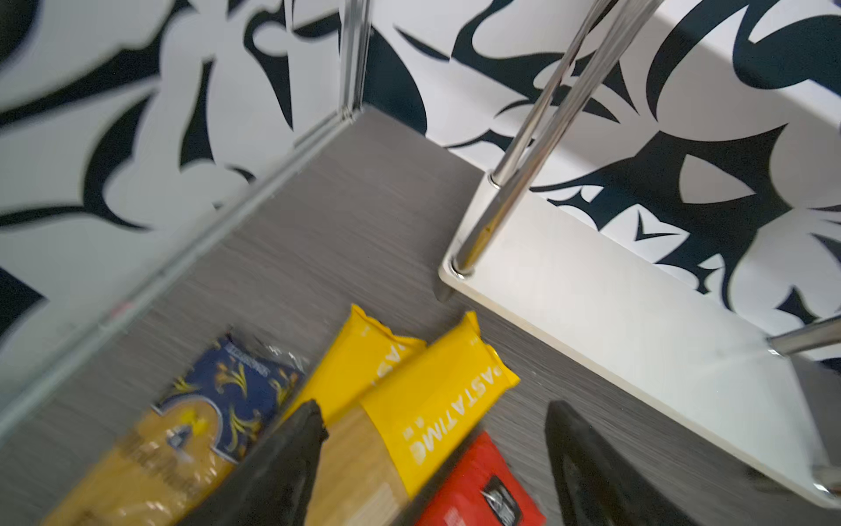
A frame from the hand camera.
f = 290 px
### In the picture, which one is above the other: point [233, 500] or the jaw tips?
The jaw tips

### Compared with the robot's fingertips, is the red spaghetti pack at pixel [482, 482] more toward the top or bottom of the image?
Bottom

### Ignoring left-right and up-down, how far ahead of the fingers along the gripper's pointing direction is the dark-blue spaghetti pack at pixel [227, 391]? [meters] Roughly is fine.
0.10 meters

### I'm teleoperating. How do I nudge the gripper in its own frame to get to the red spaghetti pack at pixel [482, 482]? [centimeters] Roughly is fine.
Right 5 centimeters, down 19 centimeters, forward 8 centimeters

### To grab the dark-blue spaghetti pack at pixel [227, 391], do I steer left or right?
Left

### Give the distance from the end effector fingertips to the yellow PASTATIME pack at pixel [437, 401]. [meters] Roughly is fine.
0.19 meters

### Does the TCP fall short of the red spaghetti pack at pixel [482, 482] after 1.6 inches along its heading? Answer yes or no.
Yes

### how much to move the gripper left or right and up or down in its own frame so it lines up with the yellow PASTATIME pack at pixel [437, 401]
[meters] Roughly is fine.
Right 0.01 meters, down 0.15 meters

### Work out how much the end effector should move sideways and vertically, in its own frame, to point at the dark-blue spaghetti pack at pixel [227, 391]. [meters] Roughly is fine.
Left 0.16 meters, down 0.11 meters

